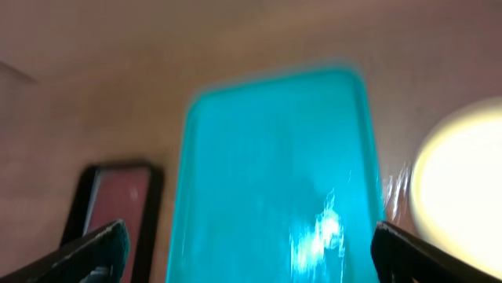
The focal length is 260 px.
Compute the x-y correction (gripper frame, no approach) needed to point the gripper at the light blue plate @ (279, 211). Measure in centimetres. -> Right by 4.3 cm, then down by 17.1 cm.
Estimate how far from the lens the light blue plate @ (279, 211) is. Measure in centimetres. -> About 36.2 cm.
